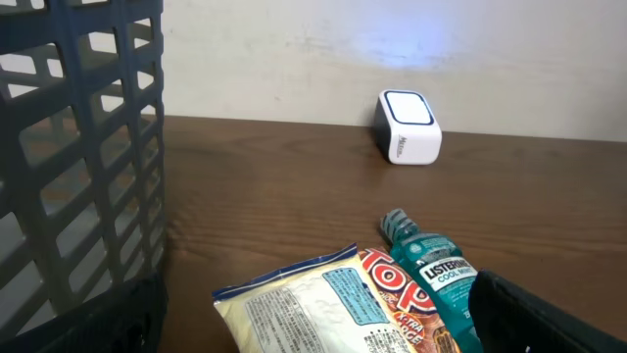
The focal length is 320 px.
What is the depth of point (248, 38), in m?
0.517
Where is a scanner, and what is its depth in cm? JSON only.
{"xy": [407, 126], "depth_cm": 48.2}
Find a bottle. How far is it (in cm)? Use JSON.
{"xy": [431, 275], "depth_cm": 27.8}
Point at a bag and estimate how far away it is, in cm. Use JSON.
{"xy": [322, 309], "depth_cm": 22.4}
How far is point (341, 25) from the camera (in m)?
0.523
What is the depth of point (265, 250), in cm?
32.1
